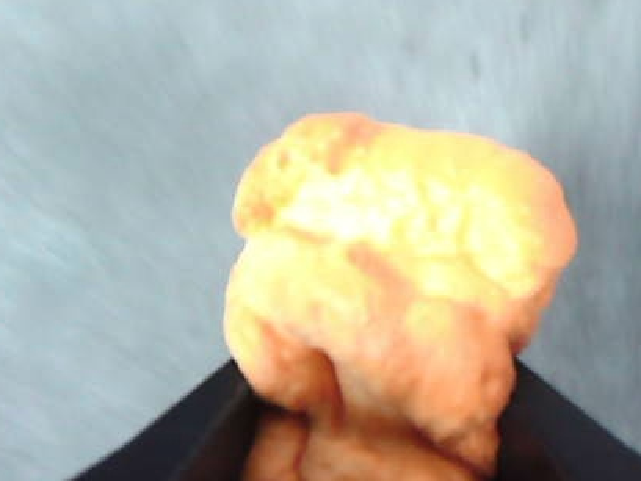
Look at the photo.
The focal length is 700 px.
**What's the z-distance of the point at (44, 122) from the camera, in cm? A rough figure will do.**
29 cm from the camera.

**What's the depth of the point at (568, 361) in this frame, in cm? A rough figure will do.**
The depth is 21 cm.

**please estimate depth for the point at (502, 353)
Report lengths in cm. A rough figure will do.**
Around 9 cm.

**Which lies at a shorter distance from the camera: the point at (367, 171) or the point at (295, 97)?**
It's the point at (367, 171).

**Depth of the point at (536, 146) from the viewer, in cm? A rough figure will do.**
Roughly 23 cm from the viewpoint.

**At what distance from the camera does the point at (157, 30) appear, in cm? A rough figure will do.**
The depth is 28 cm.

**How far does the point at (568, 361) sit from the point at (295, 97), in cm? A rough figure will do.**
Just about 13 cm.

